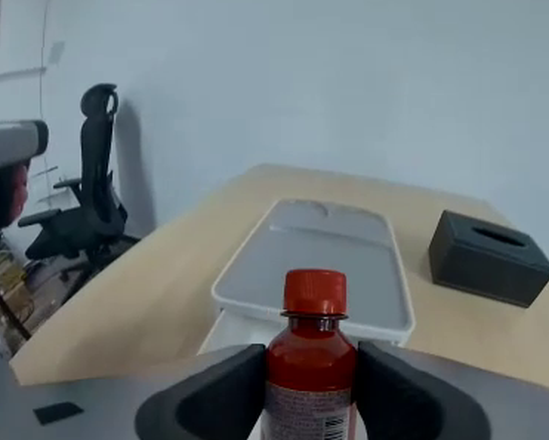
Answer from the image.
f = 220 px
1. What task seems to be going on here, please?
Gripping a red bottle
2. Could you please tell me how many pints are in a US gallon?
There are 8 pints in a US gallon.
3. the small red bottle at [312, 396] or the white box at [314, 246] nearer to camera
The small red bottle
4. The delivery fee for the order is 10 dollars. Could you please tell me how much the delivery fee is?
The delivery fee is 10 dollars.
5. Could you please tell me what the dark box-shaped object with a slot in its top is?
It looks like a tissue box.
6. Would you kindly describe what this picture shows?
A gripper with black fingers holds a red bottle in front of a pale tray on a light wooden table, with a dark box to the right and a black office chair in the background.
